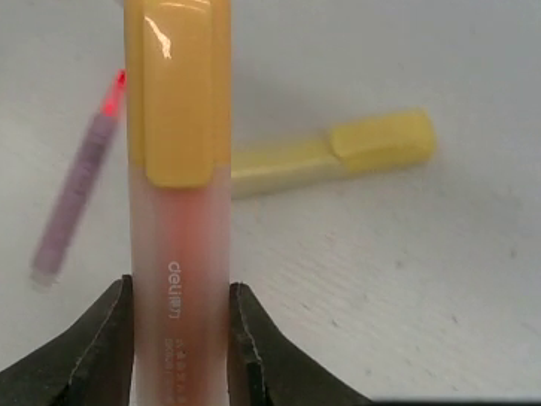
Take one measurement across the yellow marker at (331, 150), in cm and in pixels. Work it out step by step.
Actual span: about 2.2 cm
Edges: (328, 130), (337, 179)
Apparent span = sqrt((337 - 328)^2 + (179 - 130)^2) = 50 px
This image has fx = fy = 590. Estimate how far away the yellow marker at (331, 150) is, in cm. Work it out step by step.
Depth = focal length * actual span / apparent span = 590 * 2.2 / 50 = 26.0 cm
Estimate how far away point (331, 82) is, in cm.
27.1
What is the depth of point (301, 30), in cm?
27.8
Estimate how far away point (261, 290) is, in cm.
25.4
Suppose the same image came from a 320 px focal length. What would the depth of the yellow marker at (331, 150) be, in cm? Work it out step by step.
Depth = focal length * actual span / apparent span = 320 * 2.2 / 50 = 14.1 cm
